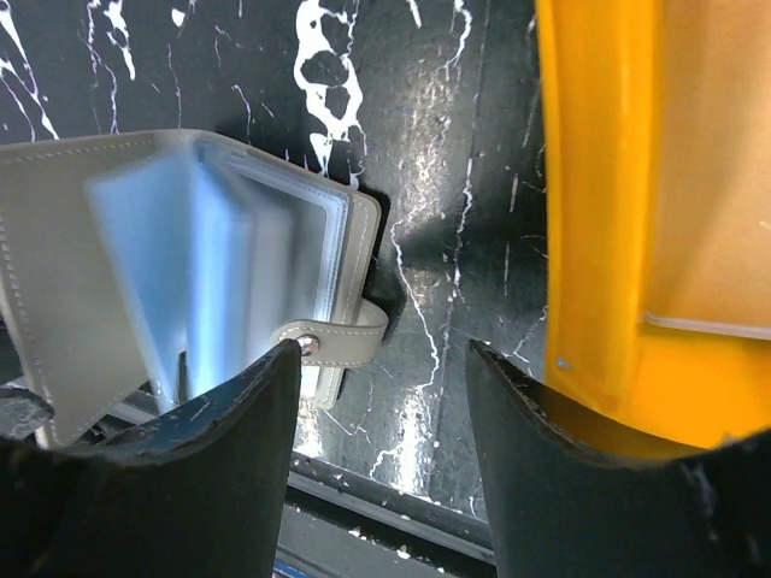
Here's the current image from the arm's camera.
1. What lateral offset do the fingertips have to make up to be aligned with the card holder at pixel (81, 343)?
Roughly 4 inches left.
